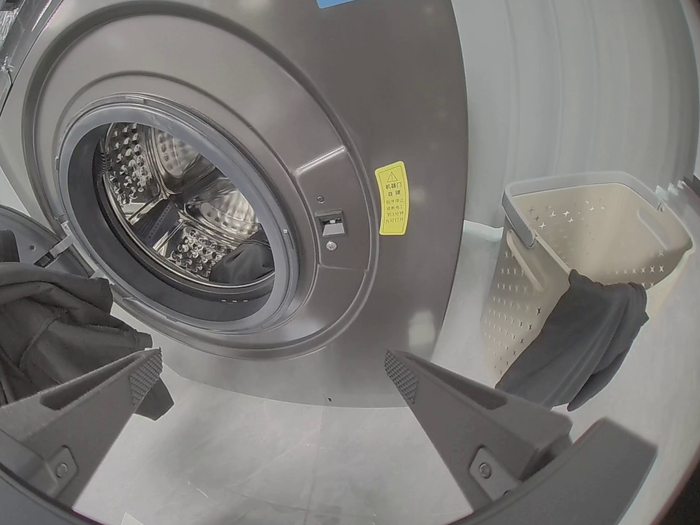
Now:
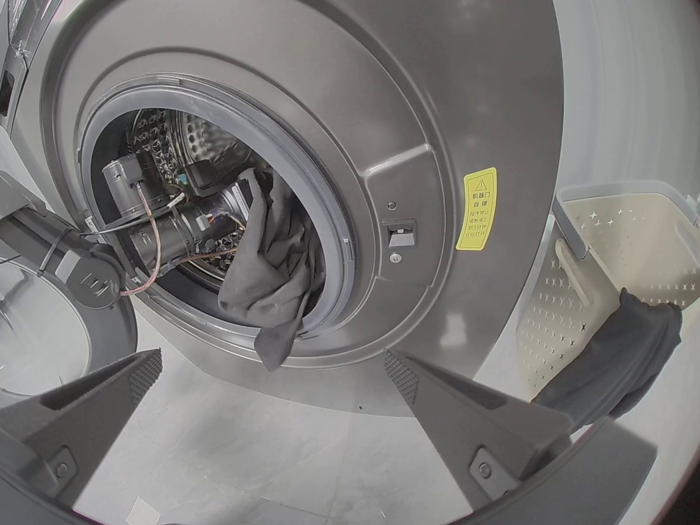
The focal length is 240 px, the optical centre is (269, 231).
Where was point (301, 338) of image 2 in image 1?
[262, 330]
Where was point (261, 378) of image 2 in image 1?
[235, 377]
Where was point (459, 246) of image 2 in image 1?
[382, 231]
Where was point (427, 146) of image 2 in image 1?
[343, 148]
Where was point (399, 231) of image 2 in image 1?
[331, 221]
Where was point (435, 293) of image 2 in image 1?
[372, 277]
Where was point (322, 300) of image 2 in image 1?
[275, 289]
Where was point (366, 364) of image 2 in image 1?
[327, 354]
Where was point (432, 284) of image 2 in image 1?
[368, 269]
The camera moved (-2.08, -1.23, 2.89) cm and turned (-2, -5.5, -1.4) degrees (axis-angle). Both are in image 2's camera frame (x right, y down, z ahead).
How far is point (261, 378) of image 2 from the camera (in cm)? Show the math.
In image 1: (235, 377)
Lens distortion: too large to triangulate
Depth ≈ 43.0 cm
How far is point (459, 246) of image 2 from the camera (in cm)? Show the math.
In image 1: (382, 231)
Lens distortion: too large to triangulate
Depth ≈ 12.7 cm
